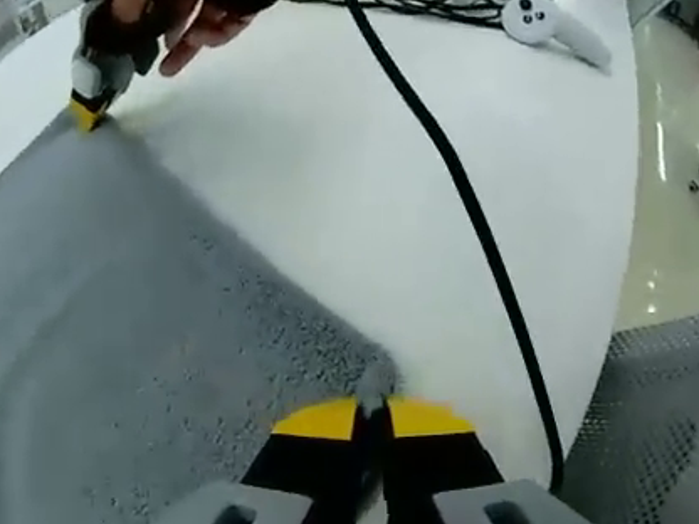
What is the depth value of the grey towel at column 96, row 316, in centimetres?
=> 14.1 centimetres
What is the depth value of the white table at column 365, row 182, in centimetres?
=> 19.2 centimetres
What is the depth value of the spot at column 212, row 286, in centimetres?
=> 15.3 centimetres
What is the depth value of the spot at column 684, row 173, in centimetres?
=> 134.4 centimetres
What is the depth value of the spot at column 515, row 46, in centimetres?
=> 29.8 centimetres
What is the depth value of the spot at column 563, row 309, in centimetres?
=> 15.1 centimetres
